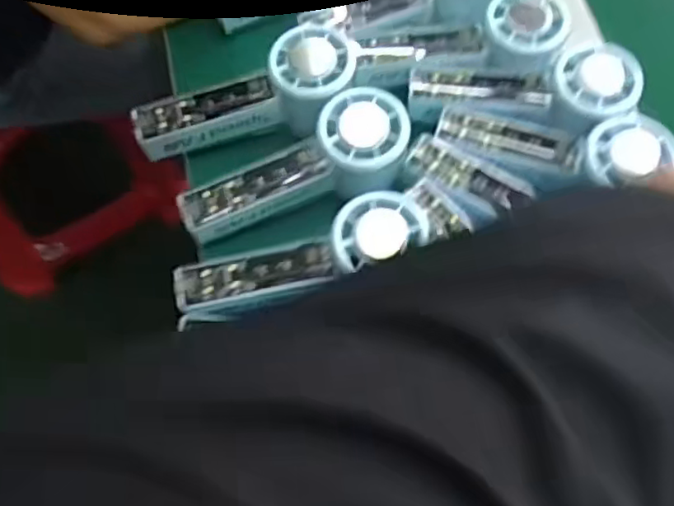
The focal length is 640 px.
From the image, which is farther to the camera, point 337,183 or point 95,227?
point 95,227

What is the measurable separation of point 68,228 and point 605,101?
93.2 centimetres

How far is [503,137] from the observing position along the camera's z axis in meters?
0.425

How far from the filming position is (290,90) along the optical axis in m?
0.409

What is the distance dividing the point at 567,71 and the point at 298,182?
19.5 cm

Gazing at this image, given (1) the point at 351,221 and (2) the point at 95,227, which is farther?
(2) the point at 95,227

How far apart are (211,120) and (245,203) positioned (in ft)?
0.212

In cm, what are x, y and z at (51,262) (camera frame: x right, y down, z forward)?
(-48.3, 1.6, 107.5)

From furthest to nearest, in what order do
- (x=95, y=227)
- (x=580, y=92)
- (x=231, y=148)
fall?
(x=95, y=227)
(x=231, y=148)
(x=580, y=92)

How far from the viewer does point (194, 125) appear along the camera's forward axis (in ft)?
1.373

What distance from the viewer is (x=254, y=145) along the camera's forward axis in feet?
1.531

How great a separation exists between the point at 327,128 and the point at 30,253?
2.687 feet

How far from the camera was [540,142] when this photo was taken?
1.383 feet

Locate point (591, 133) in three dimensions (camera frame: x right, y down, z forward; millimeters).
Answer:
(162, -76, 406)

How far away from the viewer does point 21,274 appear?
104.0 centimetres

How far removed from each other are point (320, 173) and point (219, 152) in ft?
0.297

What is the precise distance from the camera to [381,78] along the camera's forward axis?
1.499ft

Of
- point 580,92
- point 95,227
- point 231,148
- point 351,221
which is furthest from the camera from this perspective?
point 95,227

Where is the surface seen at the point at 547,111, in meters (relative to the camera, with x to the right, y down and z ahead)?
(0.143, -0.096, 0.432)

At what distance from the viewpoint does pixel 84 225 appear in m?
1.108

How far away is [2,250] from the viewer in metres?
1.008

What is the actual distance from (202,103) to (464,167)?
17.9 centimetres

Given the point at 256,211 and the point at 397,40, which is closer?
the point at 256,211
